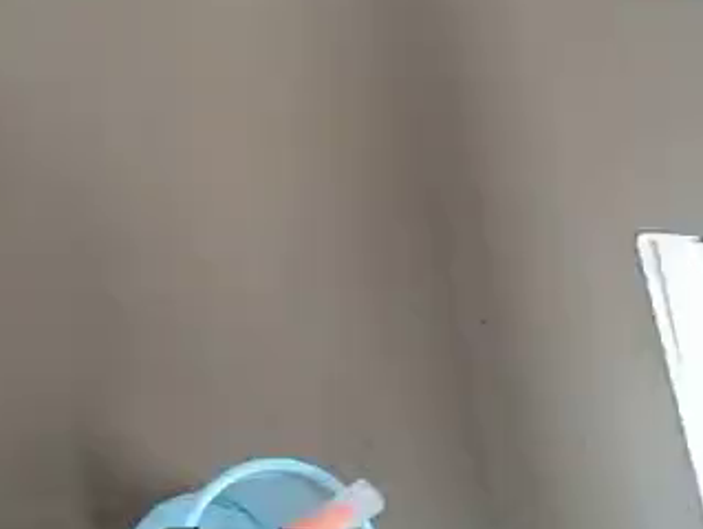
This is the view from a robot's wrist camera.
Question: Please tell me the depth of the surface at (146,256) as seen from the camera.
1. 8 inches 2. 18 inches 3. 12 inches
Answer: 2

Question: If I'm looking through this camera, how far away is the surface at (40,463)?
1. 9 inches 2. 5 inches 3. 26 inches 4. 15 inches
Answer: 4

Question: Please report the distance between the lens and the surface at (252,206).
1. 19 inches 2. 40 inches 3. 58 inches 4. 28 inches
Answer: 1

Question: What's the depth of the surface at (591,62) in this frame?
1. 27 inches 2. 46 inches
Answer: 1

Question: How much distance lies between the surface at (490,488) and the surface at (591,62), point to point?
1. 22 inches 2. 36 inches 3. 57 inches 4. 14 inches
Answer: 4

